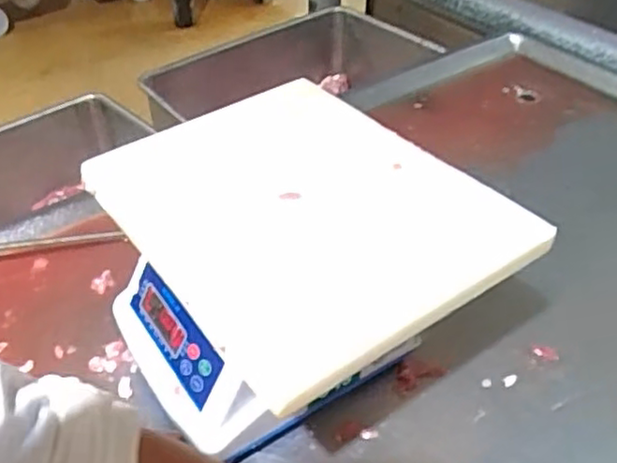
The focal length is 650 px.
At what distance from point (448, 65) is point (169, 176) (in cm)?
68.2

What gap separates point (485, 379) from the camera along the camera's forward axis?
0.700 m

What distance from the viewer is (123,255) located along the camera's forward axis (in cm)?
81.8

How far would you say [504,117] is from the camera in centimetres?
109.9

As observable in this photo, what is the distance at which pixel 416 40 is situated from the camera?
1735 mm

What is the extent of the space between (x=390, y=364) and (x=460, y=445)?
9.8 cm

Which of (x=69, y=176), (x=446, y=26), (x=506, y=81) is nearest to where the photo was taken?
(x=506, y=81)

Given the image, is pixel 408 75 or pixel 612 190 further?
pixel 408 75

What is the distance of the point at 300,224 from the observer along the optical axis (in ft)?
2.112

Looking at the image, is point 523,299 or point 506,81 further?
point 506,81

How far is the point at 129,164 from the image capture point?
0.673 m

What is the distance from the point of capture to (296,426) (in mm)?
650

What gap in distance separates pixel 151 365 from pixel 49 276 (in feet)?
0.711

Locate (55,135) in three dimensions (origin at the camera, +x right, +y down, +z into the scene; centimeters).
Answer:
(-61.8, -23.4, 152.8)

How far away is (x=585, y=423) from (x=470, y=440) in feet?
0.388

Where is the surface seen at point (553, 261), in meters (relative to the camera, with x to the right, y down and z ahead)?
(0.280, 0.035, 0.799)

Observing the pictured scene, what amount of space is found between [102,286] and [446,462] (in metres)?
0.442

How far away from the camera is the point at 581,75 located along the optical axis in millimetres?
1168

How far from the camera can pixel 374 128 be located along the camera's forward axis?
0.709 meters

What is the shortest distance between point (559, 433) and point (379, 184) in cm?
29.4

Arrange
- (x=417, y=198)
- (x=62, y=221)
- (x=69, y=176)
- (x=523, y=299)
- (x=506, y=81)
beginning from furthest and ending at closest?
(x=69, y=176) → (x=506, y=81) → (x=62, y=221) → (x=523, y=299) → (x=417, y=198)

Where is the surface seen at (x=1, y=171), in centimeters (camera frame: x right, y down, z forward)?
(-77.8, -15.1, 157.2)

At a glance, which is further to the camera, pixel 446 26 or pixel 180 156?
pixel 446 26
